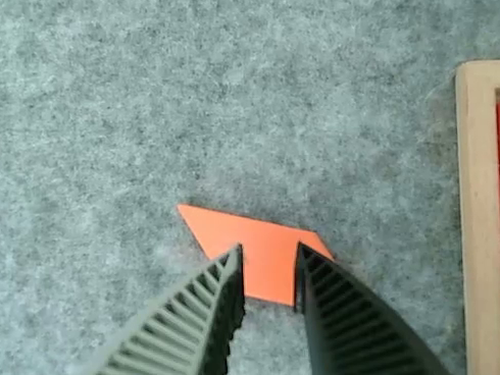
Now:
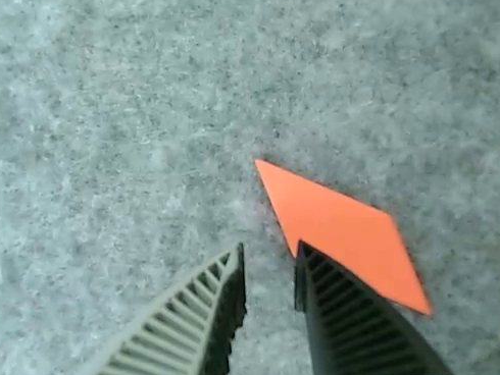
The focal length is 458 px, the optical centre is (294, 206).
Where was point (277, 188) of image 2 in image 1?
[202, 228]
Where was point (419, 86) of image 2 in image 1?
[324, 103]
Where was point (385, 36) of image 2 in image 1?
[281, 63]
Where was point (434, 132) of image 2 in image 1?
[346, 145]
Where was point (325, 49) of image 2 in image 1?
[228, 87]
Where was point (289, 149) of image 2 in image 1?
[211, 188]
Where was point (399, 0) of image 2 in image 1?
[289, 28]
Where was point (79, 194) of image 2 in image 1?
[23, 268]
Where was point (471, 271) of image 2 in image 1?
[409, 271]
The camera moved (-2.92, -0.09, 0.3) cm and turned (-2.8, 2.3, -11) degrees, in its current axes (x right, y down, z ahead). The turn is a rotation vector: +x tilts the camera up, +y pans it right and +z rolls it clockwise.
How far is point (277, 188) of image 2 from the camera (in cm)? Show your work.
Same point in image 1: (202, 228)
Lens distortion: small
Corrected for the turn = (202, 228) rotated by (2.8, -2.3, 11) degrees = (182, 186)
Disparity in x = 182 - 277 = -95 px
Pixels from centre = 182 - 294 = -112 px
Depth = (focal length * move right - pixels from centre * move ahead) / disparity = (458 * (-2.92) - (-112) * 0.3) / (-95) = (-1337.36 - (-33.6)) / (-95) = -1303.76 / (-95) = 13.7 cm
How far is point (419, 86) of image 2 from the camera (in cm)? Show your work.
Same point in image 1: (324, 103)
Lens distortion: small
Corrected for the turn = (324, 103) rotated by (2.8, -2.3, 11) degrees = (327, 86)
Disparity in x = 327 - 419 = -92 px
Pixels from centre = 327 - 294 = 33 px
Depth = (focal length * move right - pixels from centre * move ahead) / disparity = (458 * (-2.92) - 33 * 0.3) / (-92) = (-1337.36 - 9.9) / (-92) = -1347.26 / (-92) = 14.6 cm
